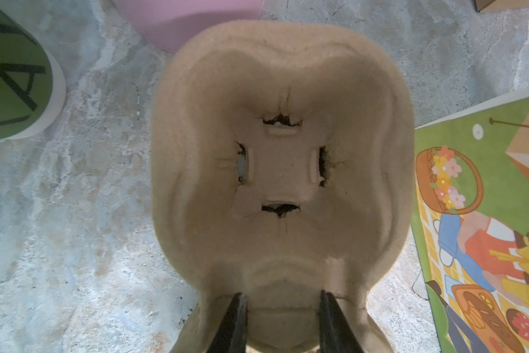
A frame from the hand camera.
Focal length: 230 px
If the brown pulp cup carrier @ (284, 112) were shoved straight away from the pink cup @ (171, 2), which way would it slide in the camera's view, right or left?
Answer: right
Using top-left origin pixel coordinates, which of the brown pulp cup carrier @ (284, 112) or the pink cup @ (171, 2) has the maximum vertical coordinate?
Answer: the brown pulp cup carrier
Pushing the brown pulp cup carrier @ (284, 112) away from the pink cup @ (171, 2): right or left, camera view?
Answer: right
